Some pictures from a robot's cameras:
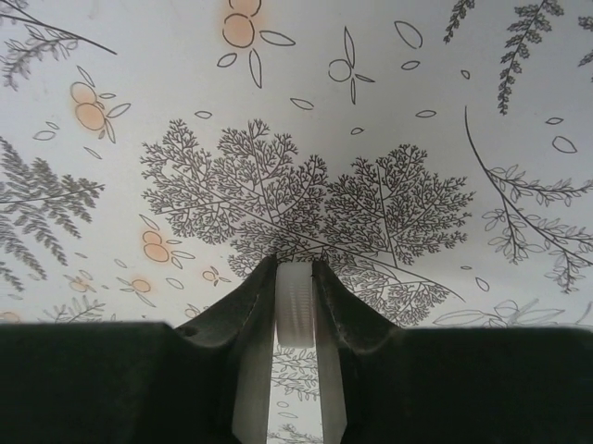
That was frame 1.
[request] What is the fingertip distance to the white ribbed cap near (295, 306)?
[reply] 0.018 metres
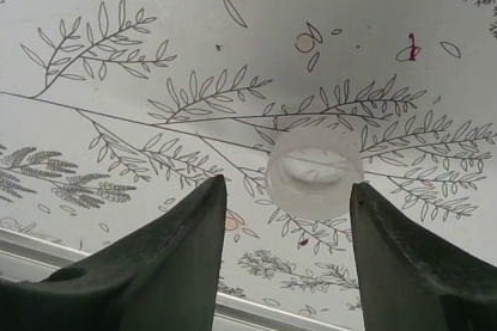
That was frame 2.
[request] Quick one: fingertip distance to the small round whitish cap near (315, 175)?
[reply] 0.021 metres
